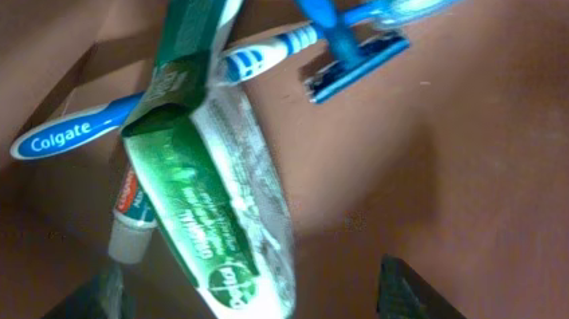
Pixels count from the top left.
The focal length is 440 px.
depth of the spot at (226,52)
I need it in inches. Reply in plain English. 6.1 inches.
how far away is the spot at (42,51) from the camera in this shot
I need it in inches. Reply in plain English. It's about 5.8 inches away.
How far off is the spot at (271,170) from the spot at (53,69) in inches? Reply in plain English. About 3.8 inches.
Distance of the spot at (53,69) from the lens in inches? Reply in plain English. It's roughly 6.3 inches from the lens.
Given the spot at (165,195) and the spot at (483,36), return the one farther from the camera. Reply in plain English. Probably the spot at (483,36).
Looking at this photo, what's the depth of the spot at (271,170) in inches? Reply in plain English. That's 7.1 inches.
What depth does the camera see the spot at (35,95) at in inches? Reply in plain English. Its depth is about 6.3 inches.
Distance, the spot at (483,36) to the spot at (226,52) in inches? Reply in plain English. ~3.9 inches
